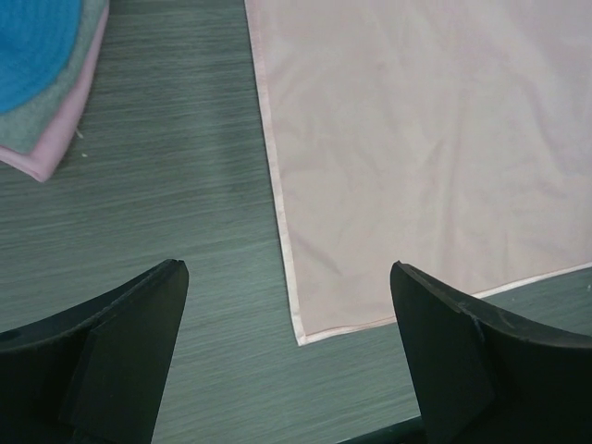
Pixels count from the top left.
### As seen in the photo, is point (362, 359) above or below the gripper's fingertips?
below

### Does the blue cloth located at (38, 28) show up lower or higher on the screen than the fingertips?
higher

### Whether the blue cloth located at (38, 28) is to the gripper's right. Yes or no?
no

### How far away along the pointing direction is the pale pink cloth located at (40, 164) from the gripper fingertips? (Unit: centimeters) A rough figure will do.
about 11 cm

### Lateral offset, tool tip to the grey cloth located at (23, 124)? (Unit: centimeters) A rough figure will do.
left: 17 cm

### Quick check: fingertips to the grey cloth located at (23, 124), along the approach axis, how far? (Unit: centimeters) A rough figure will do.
about 11 cm

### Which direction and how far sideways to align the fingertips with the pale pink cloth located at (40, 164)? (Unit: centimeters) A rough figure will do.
left: 17 cm

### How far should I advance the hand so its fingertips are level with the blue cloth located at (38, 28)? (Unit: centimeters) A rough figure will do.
about 15 cm

